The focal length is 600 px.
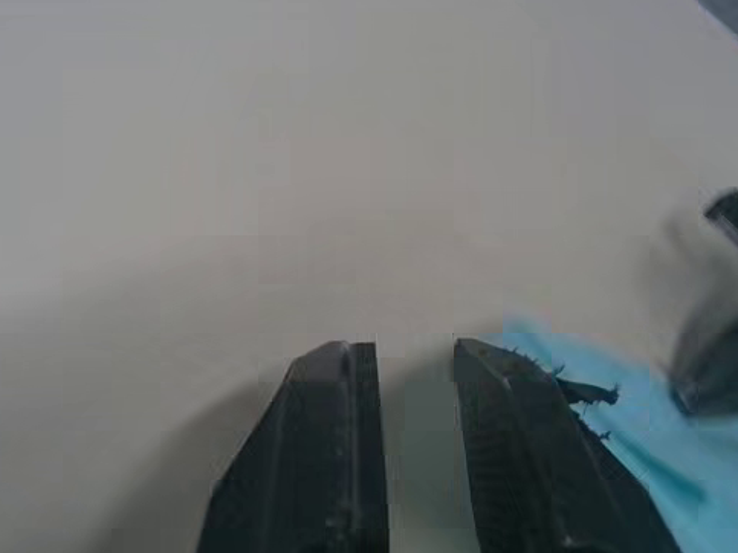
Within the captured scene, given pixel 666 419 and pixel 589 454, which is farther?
pixel 666 419

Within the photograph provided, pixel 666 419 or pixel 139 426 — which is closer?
pixel 139 426

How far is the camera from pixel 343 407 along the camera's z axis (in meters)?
0.069

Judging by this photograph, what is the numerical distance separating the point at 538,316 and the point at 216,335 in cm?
7.3

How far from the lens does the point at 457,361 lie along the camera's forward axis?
3.52 inches

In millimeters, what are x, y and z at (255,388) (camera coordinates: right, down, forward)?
(-19, 19, 98)

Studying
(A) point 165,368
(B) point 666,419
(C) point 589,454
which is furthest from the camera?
(B) point 666,419

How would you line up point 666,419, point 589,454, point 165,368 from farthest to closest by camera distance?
1. point 666,419
2. point 165,368
3. point 589,454

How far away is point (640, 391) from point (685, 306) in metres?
0.053

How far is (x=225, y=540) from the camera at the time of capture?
5.9 centimetres

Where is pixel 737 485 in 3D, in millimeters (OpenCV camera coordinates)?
(82, 46, 132)

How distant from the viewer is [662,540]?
5.9 centimetres

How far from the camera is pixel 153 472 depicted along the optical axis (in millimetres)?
84

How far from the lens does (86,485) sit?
0.263ft

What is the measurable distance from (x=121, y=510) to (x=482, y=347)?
5.6cm

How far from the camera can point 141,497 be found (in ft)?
0.267

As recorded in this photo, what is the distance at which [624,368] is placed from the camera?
0.457 ft

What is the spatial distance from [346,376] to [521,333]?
6.5 centimetres

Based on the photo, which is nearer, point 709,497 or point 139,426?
point 139,426

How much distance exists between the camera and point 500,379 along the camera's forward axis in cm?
7.7

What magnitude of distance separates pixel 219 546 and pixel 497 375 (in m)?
0.040

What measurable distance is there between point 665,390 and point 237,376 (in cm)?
10.2

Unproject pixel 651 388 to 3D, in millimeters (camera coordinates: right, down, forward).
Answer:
(66, 26, 140)
